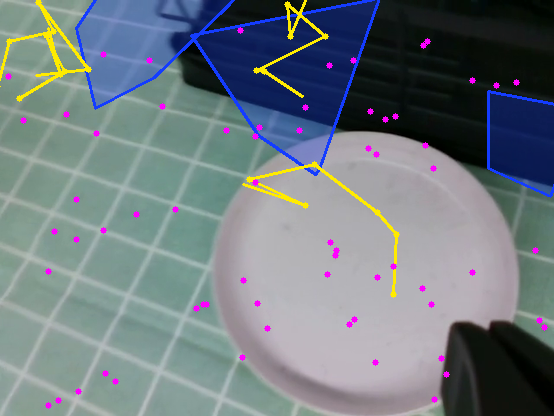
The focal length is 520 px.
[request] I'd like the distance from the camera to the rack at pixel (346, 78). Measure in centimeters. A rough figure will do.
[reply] 42cm
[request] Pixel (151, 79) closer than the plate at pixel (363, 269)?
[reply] no
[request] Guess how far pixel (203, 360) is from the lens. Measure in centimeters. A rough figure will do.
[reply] 36cm
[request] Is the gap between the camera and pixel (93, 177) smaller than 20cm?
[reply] no
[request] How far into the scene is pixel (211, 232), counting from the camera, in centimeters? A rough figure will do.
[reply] 40cm
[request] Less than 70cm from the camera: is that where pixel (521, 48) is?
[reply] yes
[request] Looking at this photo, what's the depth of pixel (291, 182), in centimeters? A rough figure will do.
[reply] 39cm
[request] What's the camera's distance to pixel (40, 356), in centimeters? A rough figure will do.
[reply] 39cm
